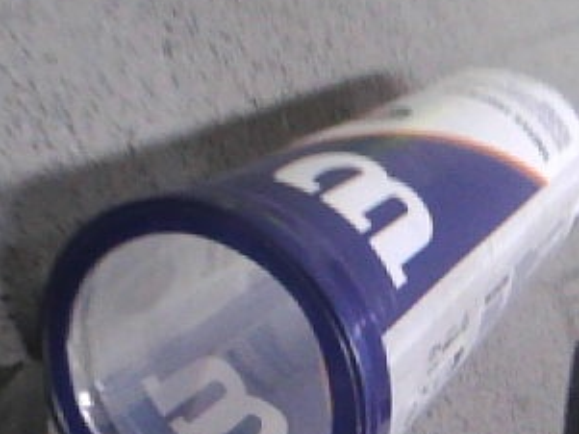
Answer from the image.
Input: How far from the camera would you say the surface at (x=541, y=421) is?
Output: 16 inches.
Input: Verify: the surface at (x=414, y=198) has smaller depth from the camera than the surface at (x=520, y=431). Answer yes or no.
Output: Yes.
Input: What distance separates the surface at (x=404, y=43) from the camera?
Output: 16 inches.
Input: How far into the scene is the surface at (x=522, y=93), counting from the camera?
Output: 12 inches.
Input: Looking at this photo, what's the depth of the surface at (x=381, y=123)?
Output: 10 inches.
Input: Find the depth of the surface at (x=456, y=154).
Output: 10 inches.
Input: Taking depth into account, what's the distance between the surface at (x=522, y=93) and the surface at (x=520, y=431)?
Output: 6 inches.
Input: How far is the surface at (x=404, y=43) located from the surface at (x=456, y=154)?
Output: 7 inches.
